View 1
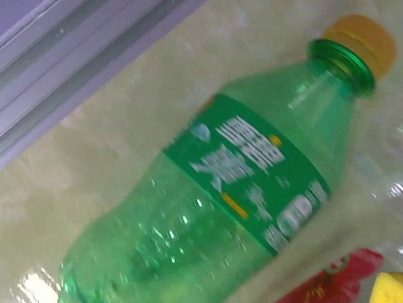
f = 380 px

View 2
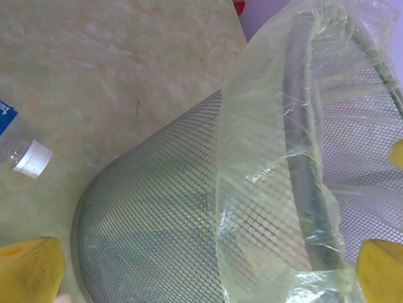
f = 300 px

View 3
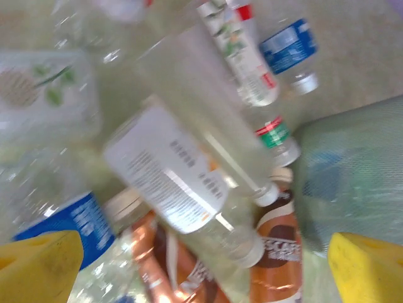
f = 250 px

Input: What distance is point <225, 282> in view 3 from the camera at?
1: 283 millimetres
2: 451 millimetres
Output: 1: 283 millimetres
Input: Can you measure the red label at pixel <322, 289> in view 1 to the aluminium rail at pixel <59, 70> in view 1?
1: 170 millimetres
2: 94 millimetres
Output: 1: 170 millimetres
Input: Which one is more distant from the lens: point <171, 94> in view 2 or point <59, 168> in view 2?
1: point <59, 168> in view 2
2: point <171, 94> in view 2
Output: 2: point <171, 94> in view 2
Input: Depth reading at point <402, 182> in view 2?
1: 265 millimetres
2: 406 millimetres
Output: 1: 265 millimetres
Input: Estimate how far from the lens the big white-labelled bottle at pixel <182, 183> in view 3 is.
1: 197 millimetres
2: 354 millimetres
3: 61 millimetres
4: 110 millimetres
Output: 1: 197 millimetres
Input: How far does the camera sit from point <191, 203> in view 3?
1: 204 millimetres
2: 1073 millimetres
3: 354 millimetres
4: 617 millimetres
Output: 1: 204 millimetres
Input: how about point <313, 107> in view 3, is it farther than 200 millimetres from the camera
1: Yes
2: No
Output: 1: Yes
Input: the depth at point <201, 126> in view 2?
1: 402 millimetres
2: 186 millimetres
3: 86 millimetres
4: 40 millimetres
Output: 2: 186 millimetres
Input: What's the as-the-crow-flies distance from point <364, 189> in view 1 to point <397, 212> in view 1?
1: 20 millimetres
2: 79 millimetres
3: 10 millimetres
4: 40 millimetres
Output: 1: 20 millimetres
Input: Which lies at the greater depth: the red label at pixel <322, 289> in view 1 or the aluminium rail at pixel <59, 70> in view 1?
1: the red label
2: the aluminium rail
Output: 2: the aluminium rail
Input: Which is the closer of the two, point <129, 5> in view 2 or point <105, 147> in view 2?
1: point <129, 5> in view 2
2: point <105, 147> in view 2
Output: 2: point <105, 147> in view 2
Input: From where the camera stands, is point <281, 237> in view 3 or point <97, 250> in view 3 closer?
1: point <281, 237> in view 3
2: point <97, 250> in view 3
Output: 2: point <97, 250> in view 3
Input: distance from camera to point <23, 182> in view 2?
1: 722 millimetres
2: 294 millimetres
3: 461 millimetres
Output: 2: 294 millimetres
